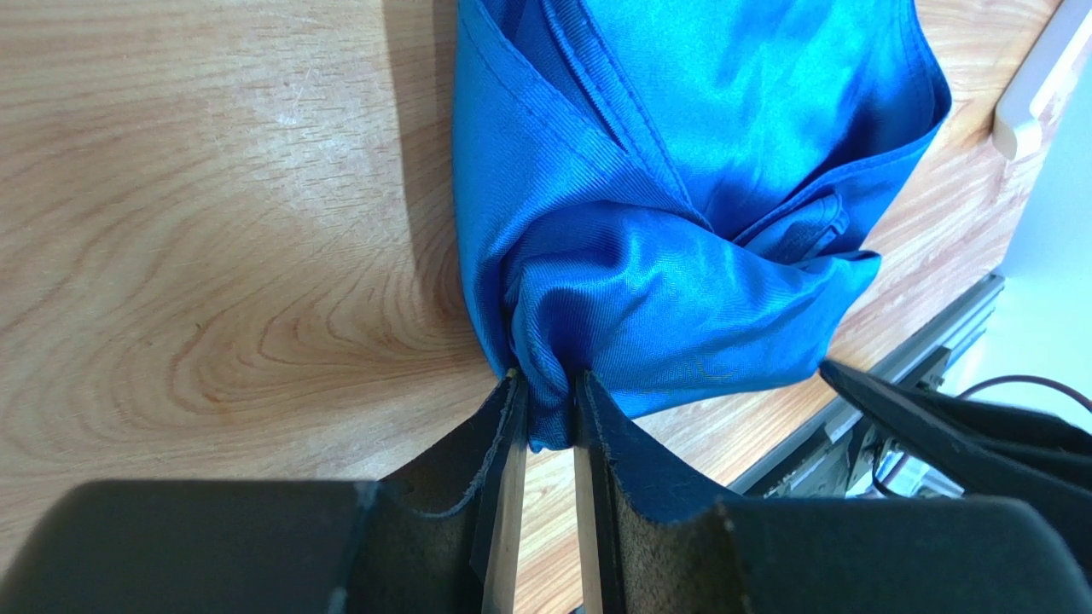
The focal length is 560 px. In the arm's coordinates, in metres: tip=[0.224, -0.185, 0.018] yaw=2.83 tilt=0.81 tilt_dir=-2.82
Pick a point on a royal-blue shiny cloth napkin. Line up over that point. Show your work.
Royal-blue shiny cloth napkin: pixel (667, 193)
Going straight down, the gripper lands at: (518, 361)
Gap right in the image: about 0.041 m
Gap up in the image: about 0.046 m
Image right, in the arm's axes = (cos(yaw), sin(yaw)) = (cos(2.83), sin(2.83)) = (-0.952, 0.307)
Image up, in the arm's axes = (-sin(yaw), cos(yaw)) = (-0.307, -0.952)
Move = gap right * image right + gap up * image up = 0.041 * (-0.952, 0.307) + 0.046 * (-0.307, -0.952) = (-0.053, -0.031) m
Goal = tip + move = (0.224, -0.185) + (-0.053, -0.031) = (0.171, -0.216) m
Length of the move = sqrt((-0.053)^2 + (-0.031)^2) = 0.061 m
Lined up before the move (within 0.02 m)? 0.061 >= 0.02, so no
